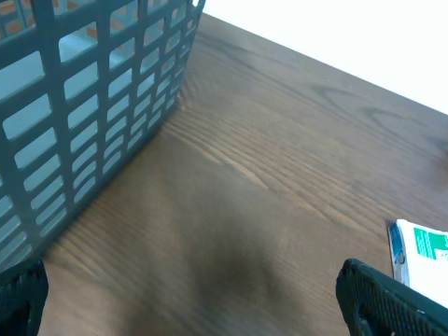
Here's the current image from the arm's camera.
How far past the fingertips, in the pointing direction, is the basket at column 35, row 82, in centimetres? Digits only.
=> 6.4
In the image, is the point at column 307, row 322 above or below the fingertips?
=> below
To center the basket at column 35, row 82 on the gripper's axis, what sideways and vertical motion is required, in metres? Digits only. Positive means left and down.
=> +0.067, -0.048
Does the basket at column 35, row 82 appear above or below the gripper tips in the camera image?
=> above
